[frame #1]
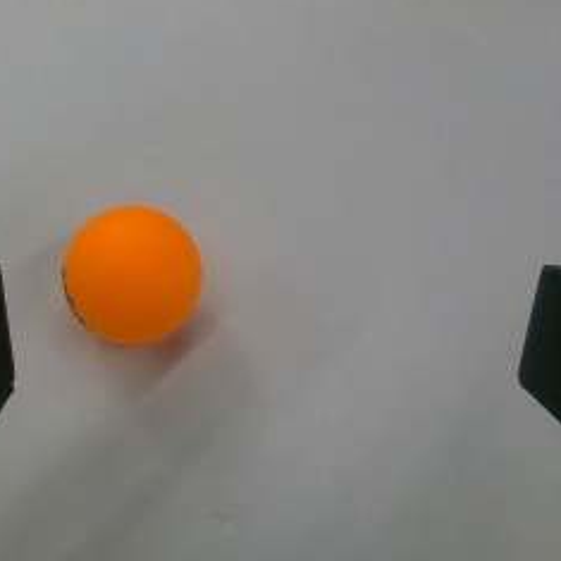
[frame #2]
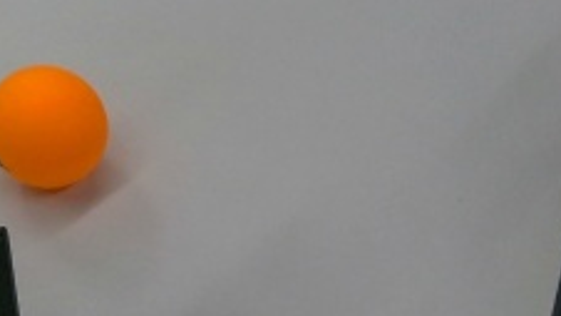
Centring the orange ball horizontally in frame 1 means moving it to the right.
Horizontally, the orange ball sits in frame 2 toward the left.
